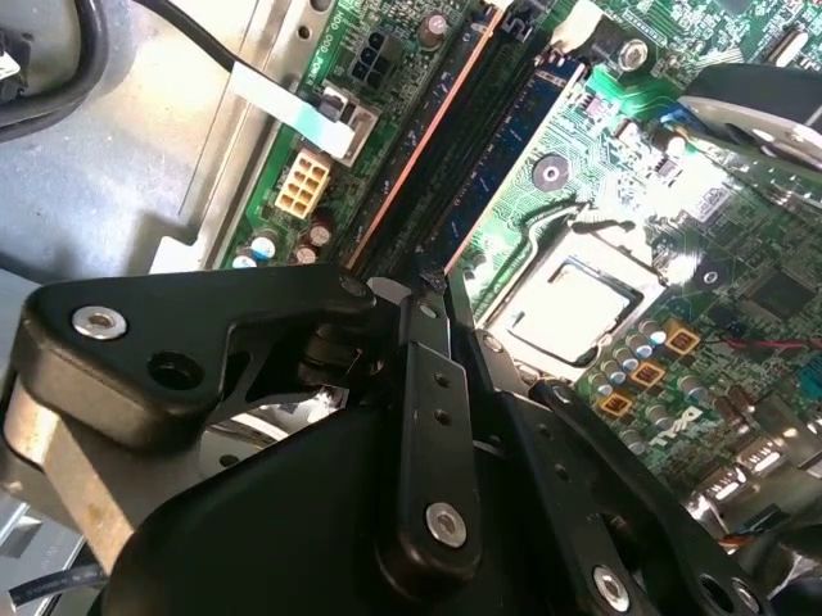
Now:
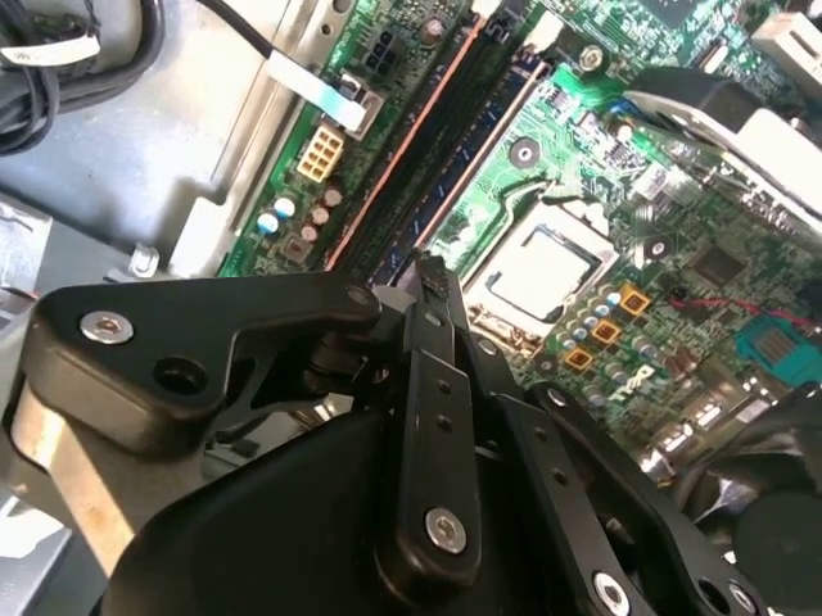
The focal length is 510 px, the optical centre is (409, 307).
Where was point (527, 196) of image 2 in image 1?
[554, 224]
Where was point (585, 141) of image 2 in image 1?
[623, 156]
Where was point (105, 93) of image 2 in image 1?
[45, 118]
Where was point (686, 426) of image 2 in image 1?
[738, 472]
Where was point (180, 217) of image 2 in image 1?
[145, 258]
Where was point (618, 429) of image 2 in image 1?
[659, 474]
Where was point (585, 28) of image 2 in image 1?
[625, 18]
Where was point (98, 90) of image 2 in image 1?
[34, 116]
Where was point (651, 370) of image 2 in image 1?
[699, 412]
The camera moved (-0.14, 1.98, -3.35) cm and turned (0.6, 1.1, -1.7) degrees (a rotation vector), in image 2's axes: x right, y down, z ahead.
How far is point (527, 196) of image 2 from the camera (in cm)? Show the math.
In image 1: (554, 224)
Lens distortion: small
Without the rotation = (554, 224) rotated by (-0.6, -1.1, 1.7) degrees = (546, 234)
Parallax in y = 234 - 196 = 38 px
Pixels from centre = 234 - 307 = -73 px
Depth = (focal length · move down - pixels from centre · move ahead) / parallax = (510 · 1.98 - (-73) · (-3.35)) / 38 = (1009.8 - 244.55) / 38 = 765.25 / 38 = 20.1 cm
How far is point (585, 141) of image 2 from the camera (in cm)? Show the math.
In image 1: (623, 156)
Lens distortion: small
Without the rotation = (623, 156) rotated by (-0.6, -1.1, 1.7) degrees = (615, 169)
Parallax in x = 615 - 585 = 30 px
Pixels from centre = 615 - 409 = 206 px
Depth = (focal length · move right - pixels from centre · move ahead) / parallax = (510 · (-0.14) - 206 · (-3.35)) / 30 = (-71.4 - (-690.1)) / 30 = 618.7 / 30 = 20.6 cm
